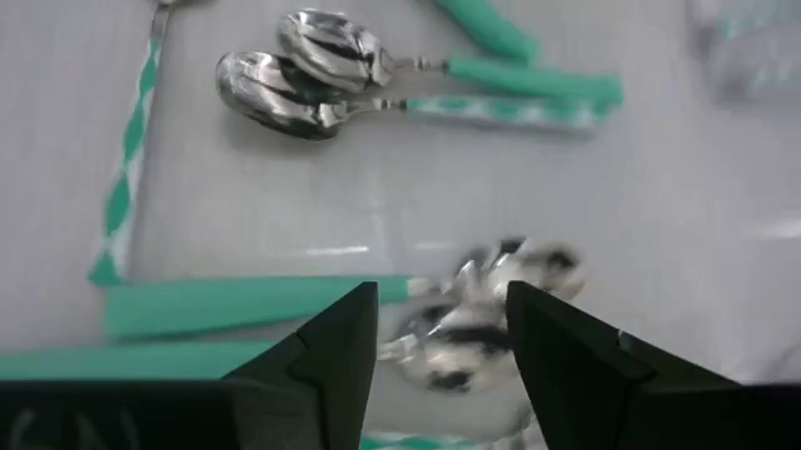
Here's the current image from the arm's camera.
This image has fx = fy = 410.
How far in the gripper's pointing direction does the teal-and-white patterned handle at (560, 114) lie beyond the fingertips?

around 5.3 inches

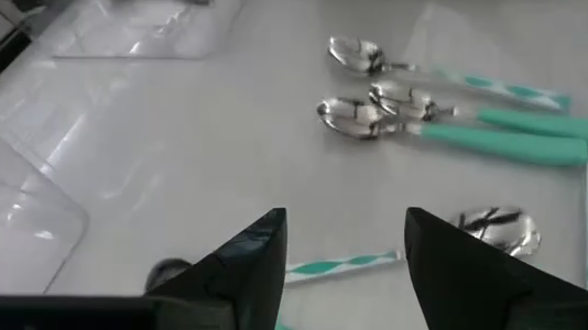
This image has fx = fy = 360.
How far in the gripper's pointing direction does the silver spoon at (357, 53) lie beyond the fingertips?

around 9.5 inches

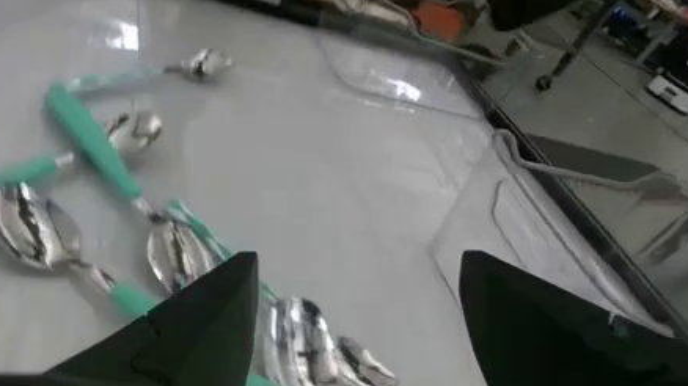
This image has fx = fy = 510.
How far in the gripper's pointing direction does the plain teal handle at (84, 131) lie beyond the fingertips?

around 8.8 inches

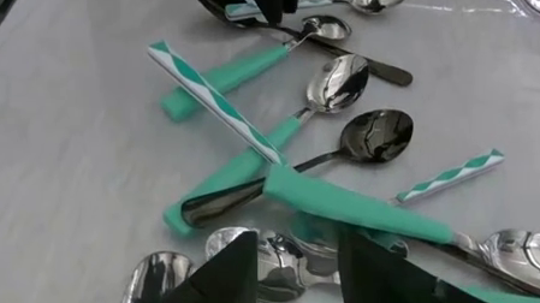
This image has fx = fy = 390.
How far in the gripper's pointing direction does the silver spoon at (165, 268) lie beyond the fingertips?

around 2.3 inches

